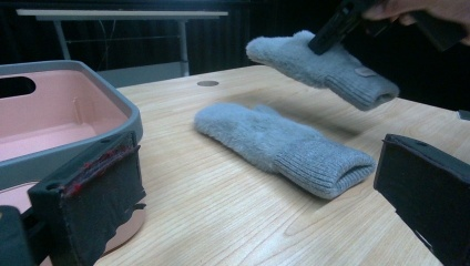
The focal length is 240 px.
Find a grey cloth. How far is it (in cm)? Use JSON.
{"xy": [331, 70], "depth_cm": 30.2}
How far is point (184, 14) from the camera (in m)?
1.30
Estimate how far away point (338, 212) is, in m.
0.20
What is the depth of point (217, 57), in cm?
203.8
